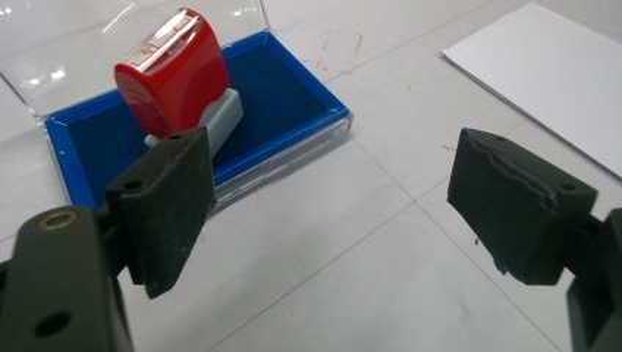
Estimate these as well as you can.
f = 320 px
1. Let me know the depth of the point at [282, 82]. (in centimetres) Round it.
That's 18 cm.
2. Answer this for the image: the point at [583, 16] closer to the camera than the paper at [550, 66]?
nope
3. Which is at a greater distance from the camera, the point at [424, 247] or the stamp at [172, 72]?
Probably the point at [424, 247].
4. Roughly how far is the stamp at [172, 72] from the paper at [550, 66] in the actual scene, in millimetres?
Close to 230 mm.
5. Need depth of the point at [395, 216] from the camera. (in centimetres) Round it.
The depth is 15 cm.
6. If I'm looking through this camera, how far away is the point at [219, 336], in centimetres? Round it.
It's roughly 12 cm from the lens.
